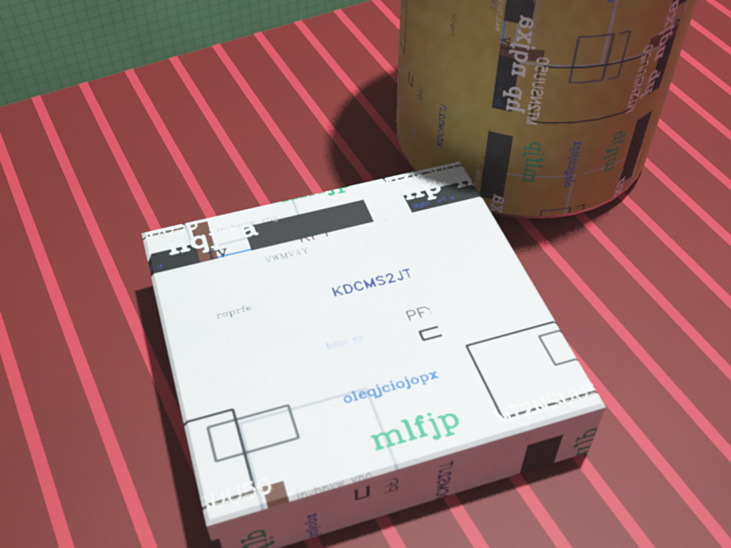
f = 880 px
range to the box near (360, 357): 7.4 inches.
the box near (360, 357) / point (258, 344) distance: 0.9 inches.
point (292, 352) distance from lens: 7.4 inches.
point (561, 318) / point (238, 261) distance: 3.2 inches.
